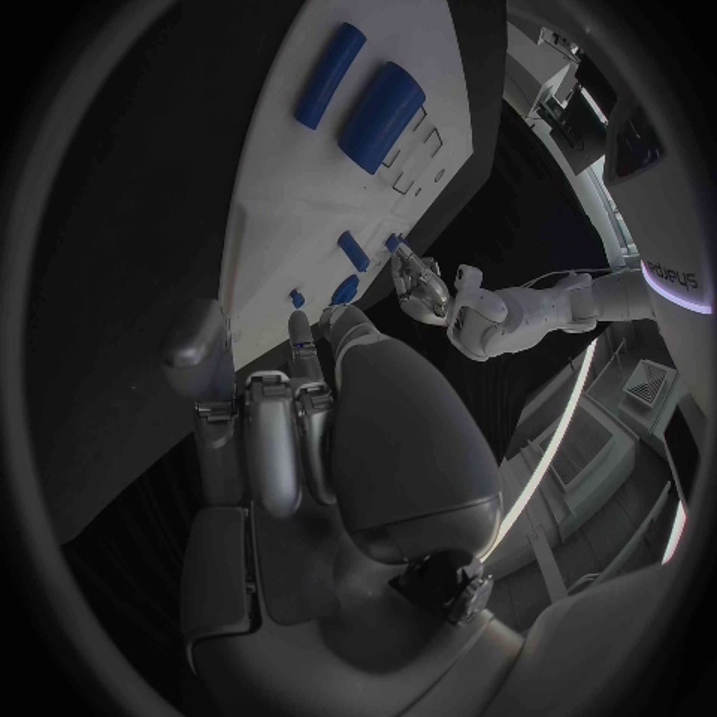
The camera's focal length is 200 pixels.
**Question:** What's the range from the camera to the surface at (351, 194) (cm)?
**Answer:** 17.1 cm

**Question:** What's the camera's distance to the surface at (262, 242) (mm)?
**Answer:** 121 mm

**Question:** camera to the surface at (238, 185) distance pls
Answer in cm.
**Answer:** 8.8 cm

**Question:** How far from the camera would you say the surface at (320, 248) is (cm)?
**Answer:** 18.4 cm

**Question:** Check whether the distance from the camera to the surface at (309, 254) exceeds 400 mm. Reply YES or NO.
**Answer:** NO

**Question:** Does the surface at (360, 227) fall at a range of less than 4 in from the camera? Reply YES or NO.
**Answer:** NO

